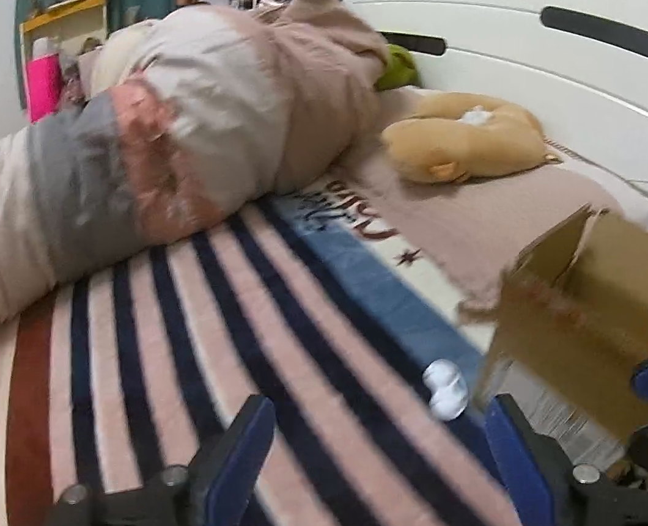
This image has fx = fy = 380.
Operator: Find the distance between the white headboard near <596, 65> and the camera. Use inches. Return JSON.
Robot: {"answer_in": 20.6}
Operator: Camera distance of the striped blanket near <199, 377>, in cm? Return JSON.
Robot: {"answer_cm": 35.8}
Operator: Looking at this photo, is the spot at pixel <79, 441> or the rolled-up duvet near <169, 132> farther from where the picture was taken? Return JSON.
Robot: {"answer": "rolled-up duvet near <169, 132>"}
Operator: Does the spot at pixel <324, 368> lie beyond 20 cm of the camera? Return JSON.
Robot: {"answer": true}
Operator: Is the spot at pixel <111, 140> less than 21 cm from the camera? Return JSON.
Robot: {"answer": false}
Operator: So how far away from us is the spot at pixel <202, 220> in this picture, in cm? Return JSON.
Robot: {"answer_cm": 56.9}
